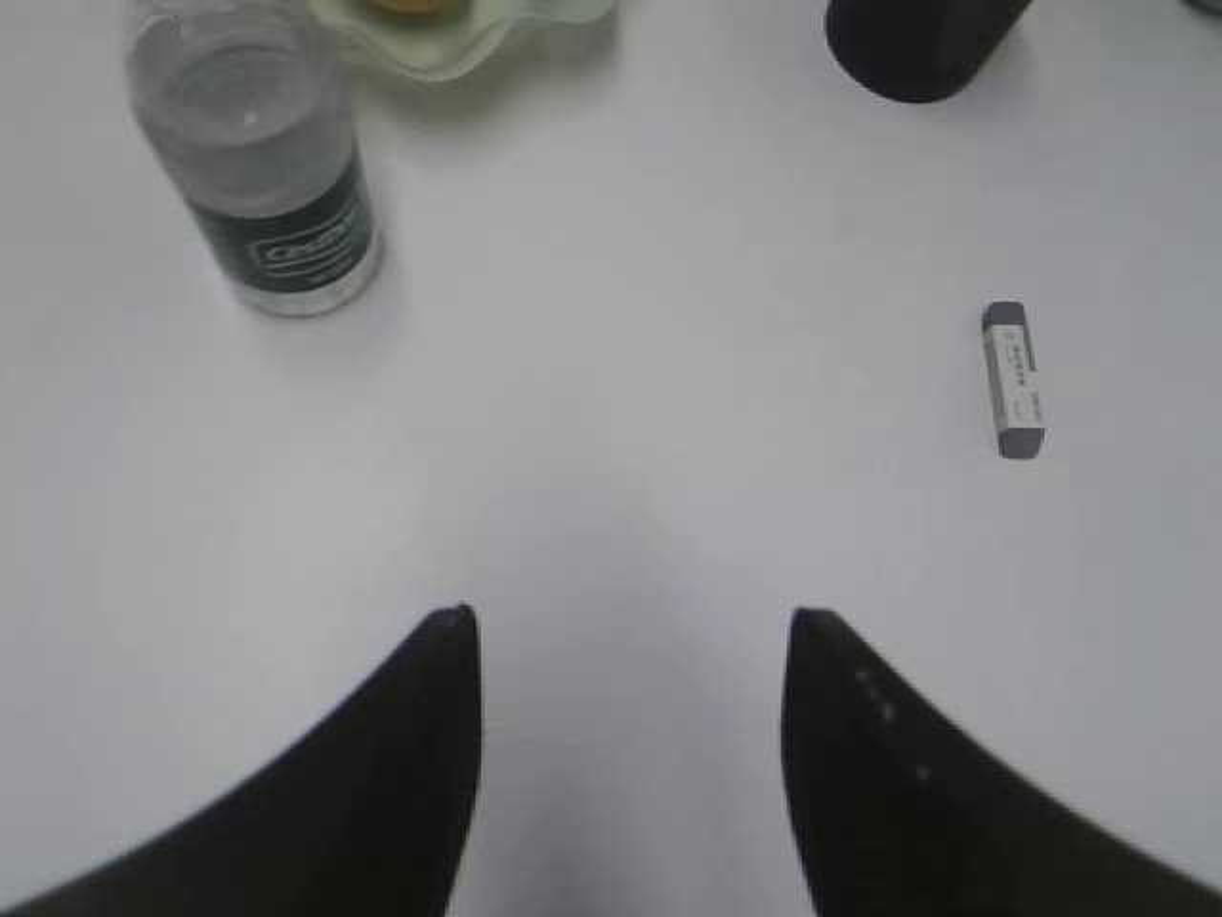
**Find the grey-and-white eraser in the camera frame (x forward, y right, z up) and report its coordinates in inches.**
(15.2, 6.4, 1.5)

